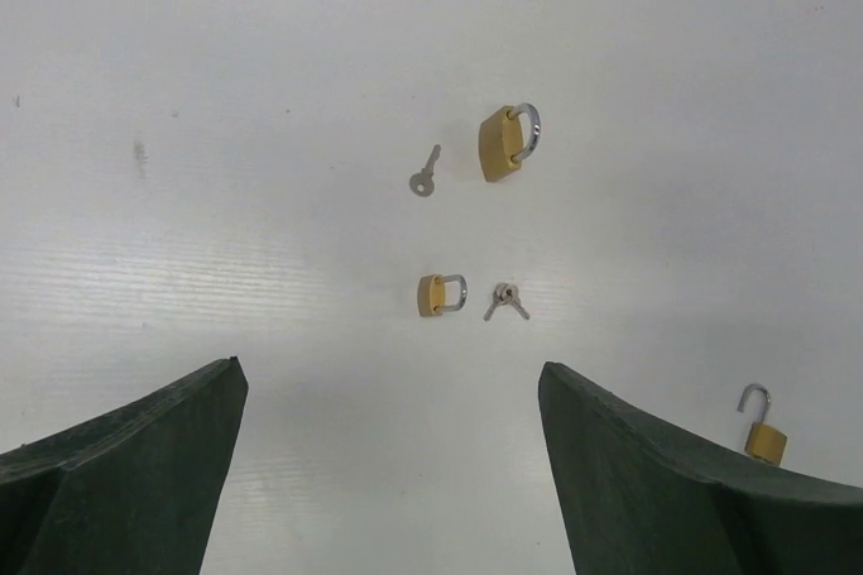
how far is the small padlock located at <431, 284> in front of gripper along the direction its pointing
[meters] about 0.180 m
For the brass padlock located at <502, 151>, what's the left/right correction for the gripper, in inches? right: 2.7 in
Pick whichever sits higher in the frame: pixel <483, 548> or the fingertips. the fingertips
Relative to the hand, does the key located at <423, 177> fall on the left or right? right
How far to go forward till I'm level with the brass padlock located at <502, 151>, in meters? about 0.265 m
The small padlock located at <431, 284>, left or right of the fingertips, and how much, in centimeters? right: 1.8 cm
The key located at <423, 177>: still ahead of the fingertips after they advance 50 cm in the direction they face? no
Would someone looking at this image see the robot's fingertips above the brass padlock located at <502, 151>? no
